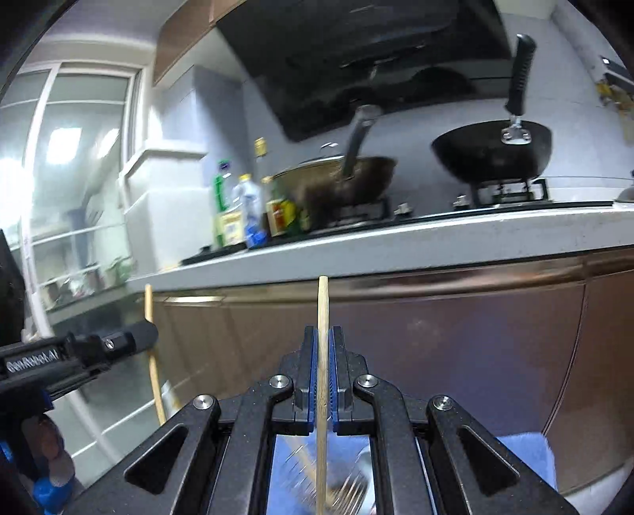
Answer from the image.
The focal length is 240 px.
* **farther item, pixel (301,311) vs pixel (305,374):** Pixel (301,311).
* **spatial distance pixel (222,244) to pixel (360,169):** 426mm.
* **lens-to-pixel (360,169) distance:** 459mm.
